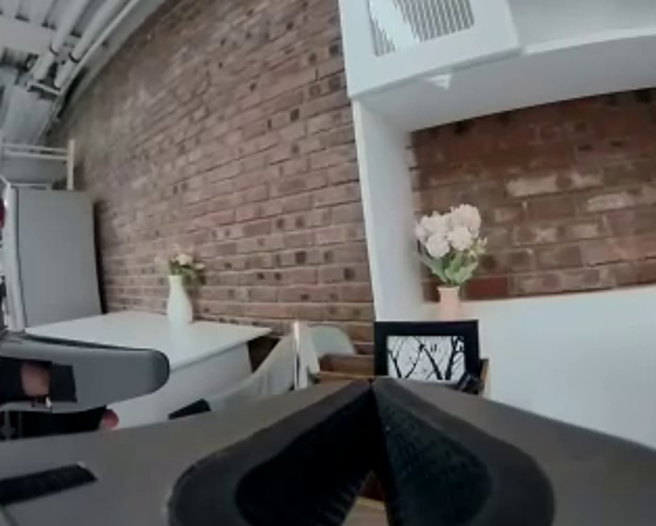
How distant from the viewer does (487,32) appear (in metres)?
0.365

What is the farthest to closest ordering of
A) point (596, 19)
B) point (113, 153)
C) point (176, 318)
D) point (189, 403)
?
point (113, 153) > point (176, 318) > point (189, 403) > point (596, 19)

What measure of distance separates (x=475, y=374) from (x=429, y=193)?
0.579m

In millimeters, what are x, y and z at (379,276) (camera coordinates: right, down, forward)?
(88, 24, 542)

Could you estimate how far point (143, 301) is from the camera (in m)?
1.688

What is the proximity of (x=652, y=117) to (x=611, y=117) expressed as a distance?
105 mm

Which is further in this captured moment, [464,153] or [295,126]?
[295,126]

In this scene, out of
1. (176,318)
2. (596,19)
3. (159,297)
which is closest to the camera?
(596,19)

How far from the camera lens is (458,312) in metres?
0.626

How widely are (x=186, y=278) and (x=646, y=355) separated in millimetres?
1537

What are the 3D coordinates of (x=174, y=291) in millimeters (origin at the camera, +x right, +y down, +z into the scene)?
(-644, 125, 1291)

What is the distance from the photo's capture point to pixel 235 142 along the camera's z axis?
45.13 inches

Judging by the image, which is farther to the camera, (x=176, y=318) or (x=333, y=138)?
(x=176, y=318)

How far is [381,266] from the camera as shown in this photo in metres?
0.549

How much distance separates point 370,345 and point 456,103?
68.9 centimetres

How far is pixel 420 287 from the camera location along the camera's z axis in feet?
2.420

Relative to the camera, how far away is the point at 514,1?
511 millimetres

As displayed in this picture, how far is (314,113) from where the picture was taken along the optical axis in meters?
0.938

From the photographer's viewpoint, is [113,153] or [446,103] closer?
[446,103]

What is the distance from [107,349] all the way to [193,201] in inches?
50.59

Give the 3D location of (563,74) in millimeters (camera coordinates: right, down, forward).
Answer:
(406, -327, 398)

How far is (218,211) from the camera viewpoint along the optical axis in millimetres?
1233

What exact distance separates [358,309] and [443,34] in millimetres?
735
